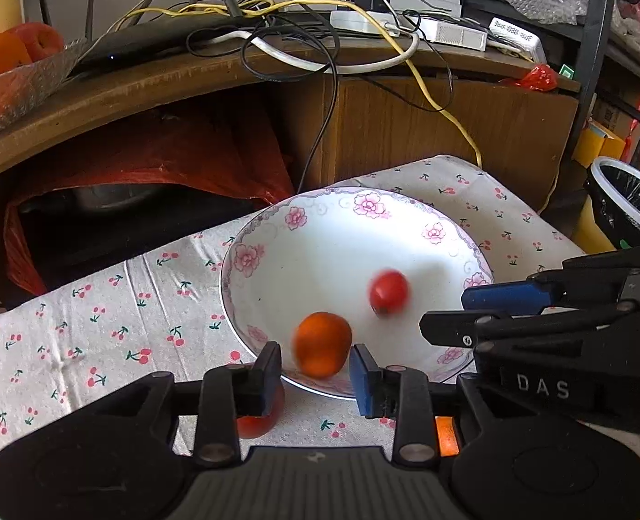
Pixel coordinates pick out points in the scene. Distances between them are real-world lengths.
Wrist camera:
What distance is there between the point at (120, 208) and the point at (301, 86)? -> Roughly 25.3 centimetres
Need depth of the point at (505, 414) from the camera. -> Roughly 7.4 centimetres
How far are the point at (421, 163) and the point at (24, 283) from each other? -> Roughly 45.4 centimetres
What is the true 3D distance from the point at (505, 414) to the point at (548, 350)? -> Roughly 3.0 centimetres
